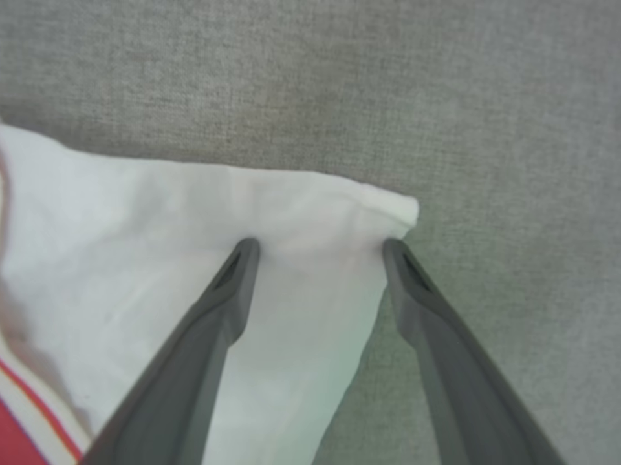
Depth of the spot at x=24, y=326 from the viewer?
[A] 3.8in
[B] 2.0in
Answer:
A
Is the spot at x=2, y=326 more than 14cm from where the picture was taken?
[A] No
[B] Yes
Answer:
A
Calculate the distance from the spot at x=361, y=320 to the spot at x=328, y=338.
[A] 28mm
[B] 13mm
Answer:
B
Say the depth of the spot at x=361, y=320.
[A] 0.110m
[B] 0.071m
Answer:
A
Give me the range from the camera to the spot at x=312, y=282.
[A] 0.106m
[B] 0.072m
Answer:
A
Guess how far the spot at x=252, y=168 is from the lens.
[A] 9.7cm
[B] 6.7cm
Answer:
A
